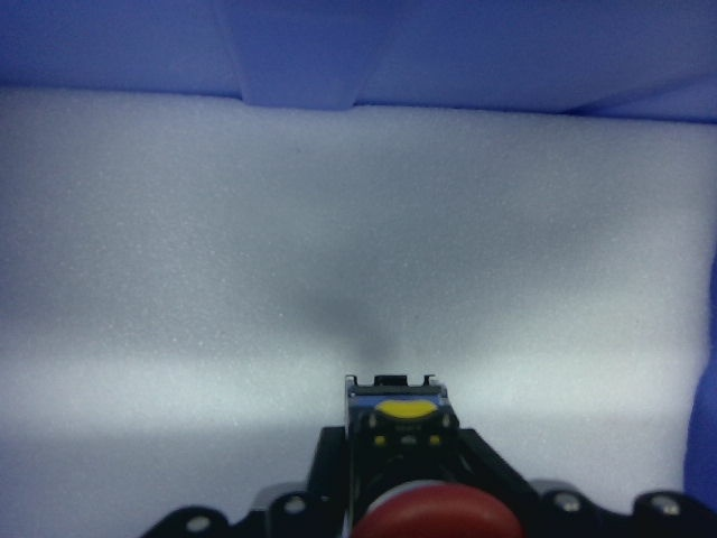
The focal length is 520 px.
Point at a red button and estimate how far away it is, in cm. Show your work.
Pixel: (433, 510)
Opposite edges: (370, 509), (509, 509)
Span in the image = 509 - 370 = 139 px
Actual span: about 2.9 cm
Depth = focal length * actual span / span in the image = 520 * 2.9 / 139 = 10.8 cm
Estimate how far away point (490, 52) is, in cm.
12.5
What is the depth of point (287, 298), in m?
0.17
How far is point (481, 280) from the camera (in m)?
0.18
